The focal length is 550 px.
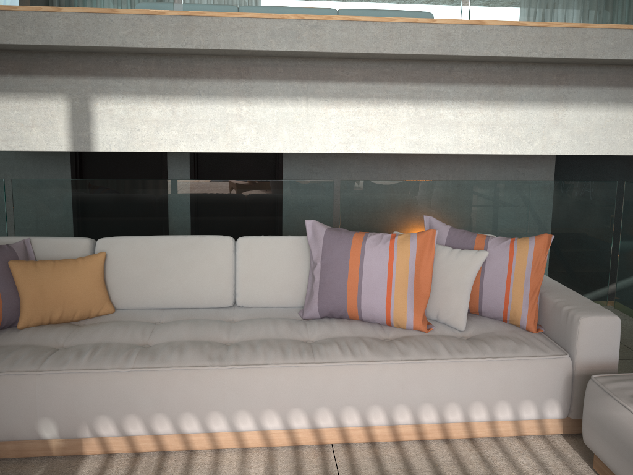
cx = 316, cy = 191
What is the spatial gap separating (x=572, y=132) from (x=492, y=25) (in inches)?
37.6

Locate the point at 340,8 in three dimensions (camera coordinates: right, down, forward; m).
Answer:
(0.14, -1.06, 3.19)

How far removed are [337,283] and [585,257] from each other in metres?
2.44

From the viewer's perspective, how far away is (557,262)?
4156 mm

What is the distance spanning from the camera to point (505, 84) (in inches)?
135

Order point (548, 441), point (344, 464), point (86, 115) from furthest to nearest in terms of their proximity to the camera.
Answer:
point (86, 115), point (548, 441), point (344, 464)

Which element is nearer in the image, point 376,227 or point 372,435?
point 372,435

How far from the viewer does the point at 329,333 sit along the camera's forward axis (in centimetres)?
259

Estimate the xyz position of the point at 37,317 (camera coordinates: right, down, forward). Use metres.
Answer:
(-1.32, 0.60, 2.58)

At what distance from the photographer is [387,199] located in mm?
3970

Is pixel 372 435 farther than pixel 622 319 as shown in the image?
No

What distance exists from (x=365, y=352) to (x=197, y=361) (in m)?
0.71

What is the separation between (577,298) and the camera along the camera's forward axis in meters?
2.59

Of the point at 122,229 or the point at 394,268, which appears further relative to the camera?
the point at 122,229

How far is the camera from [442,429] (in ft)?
7.86

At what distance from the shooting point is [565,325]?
2.45m

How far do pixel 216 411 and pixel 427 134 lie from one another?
2046mm

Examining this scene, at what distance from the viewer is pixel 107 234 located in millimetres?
3814

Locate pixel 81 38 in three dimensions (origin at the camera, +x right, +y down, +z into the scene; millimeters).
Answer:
(-1236, -809, 2879)

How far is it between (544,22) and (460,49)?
51 centimetres

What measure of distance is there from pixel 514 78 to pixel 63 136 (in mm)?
2767

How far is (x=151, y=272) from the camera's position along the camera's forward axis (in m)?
2.89

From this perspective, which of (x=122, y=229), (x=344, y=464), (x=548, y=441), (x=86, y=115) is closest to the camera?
(x=344, y=464)
